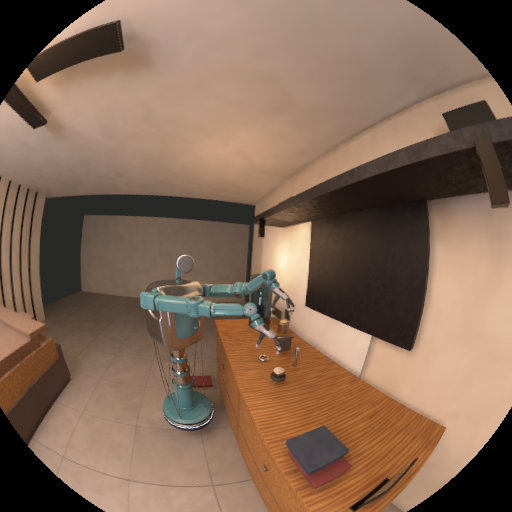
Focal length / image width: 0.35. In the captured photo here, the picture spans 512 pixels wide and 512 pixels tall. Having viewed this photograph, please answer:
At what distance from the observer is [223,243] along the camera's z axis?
18.723 feet

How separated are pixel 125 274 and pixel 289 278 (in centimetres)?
533.9

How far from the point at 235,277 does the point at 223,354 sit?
4.515 meters

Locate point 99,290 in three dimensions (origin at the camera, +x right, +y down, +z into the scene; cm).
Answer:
(-522.9, 115.3, 429.1)

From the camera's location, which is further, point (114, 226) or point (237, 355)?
point (114, 226)

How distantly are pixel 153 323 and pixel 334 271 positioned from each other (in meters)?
1.260

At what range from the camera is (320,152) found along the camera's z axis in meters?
1.322

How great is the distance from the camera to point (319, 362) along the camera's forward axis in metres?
1.050

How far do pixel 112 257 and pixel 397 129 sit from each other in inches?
264.86

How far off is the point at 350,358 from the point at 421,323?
1.780 feet

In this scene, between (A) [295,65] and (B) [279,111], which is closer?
(A) [295,65]

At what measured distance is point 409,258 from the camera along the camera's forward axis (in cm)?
65.5

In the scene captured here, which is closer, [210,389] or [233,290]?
[233,290]

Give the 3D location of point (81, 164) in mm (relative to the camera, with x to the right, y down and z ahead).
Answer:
(-2060, -1080, 1182)

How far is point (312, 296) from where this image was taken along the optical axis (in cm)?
141.3

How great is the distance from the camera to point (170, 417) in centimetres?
91.2

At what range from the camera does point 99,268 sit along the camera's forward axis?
14.095 ft

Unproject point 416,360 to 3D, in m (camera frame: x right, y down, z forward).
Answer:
(0.811, 0.528, 0.530)

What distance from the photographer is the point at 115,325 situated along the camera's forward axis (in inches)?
105.19

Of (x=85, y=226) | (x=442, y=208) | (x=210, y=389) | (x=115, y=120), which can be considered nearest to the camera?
(x=442, y=208)

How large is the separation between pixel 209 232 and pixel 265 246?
11.525ft

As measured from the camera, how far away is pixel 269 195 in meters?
2.523

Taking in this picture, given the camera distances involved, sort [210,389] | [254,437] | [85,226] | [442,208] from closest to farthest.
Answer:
1. [442,208]
2. [254,437]
3. [210,389]
4. [85,226]
